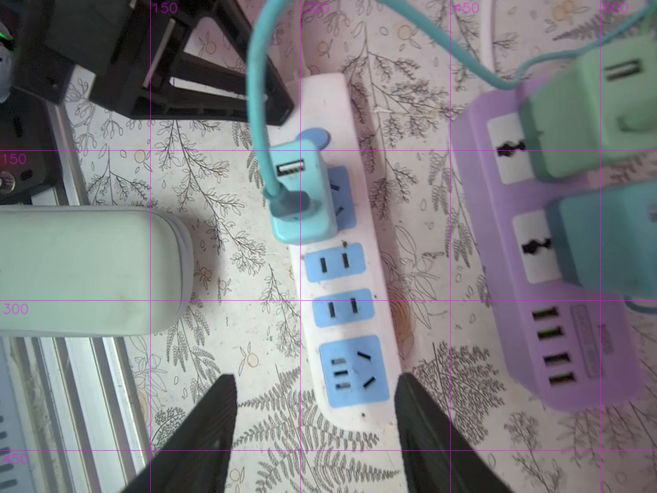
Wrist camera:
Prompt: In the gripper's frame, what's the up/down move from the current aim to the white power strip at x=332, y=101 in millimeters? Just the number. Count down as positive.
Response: -73

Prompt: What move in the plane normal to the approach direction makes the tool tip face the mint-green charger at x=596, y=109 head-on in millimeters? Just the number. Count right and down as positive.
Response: +106, -76

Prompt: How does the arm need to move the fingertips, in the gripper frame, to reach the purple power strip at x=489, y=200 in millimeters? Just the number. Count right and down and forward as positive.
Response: +95, -30, +82

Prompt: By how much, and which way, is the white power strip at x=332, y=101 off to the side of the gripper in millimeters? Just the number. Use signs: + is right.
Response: +12

